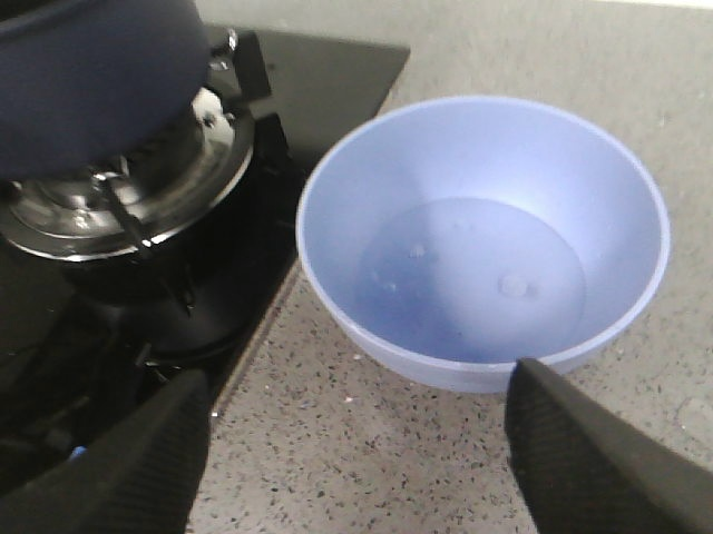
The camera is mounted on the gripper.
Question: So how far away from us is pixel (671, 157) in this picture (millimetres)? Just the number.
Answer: 327

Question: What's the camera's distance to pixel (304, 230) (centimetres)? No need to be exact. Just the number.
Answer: 23

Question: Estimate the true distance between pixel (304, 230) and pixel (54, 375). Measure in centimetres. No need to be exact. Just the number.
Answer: 16

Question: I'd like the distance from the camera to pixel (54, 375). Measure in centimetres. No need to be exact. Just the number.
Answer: 28

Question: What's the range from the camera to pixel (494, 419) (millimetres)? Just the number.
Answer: 244

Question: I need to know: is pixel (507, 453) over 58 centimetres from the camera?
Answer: no

